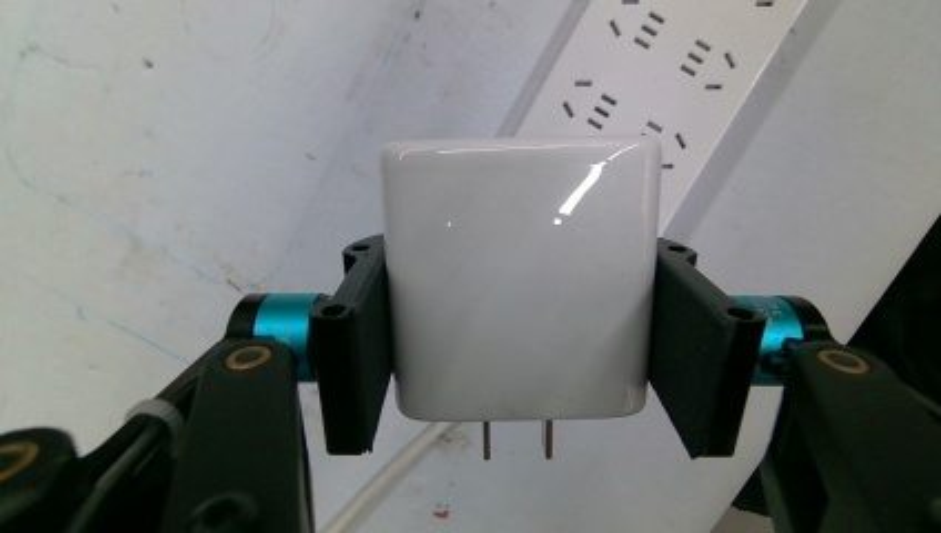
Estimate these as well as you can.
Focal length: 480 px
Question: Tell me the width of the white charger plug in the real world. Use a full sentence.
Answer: The white charger plug measures 4.9 centimeters across.

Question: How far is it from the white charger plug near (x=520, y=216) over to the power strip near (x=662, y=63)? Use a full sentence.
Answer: The white charger plug near (x=520, y=216) and the power strip near (x=662, y=63) are 18.0 centimeters apart.

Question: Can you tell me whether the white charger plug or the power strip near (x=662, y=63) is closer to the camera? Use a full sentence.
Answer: From the camera's viewpoint, the closer of the white charger plug and the power strip near (x=662, y=63) is the white charger plug.

